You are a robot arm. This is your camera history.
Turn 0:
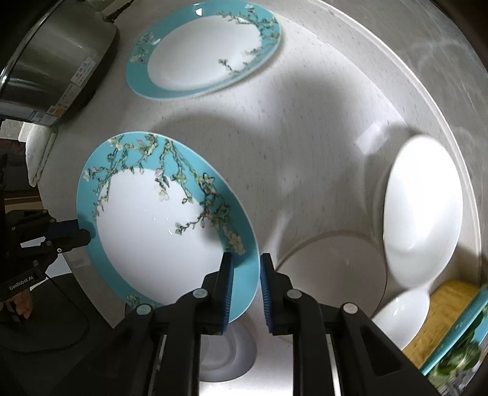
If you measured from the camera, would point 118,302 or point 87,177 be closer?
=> point 87,177
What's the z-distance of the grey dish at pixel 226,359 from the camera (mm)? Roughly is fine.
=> 227
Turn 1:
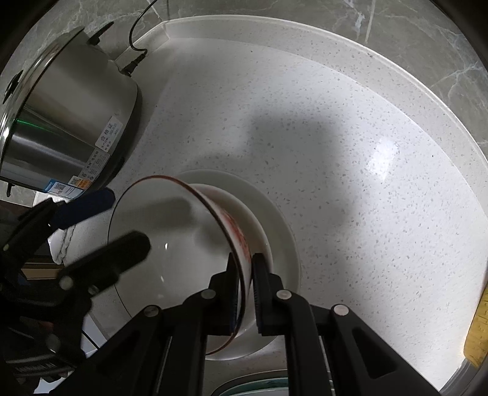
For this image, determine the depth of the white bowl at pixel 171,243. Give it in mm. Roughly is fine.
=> 157
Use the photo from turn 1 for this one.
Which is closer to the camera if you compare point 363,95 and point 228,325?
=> point 228,325
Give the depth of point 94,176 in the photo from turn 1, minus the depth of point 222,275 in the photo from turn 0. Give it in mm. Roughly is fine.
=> 90
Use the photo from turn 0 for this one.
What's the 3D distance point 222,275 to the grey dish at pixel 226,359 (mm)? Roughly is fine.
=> 242
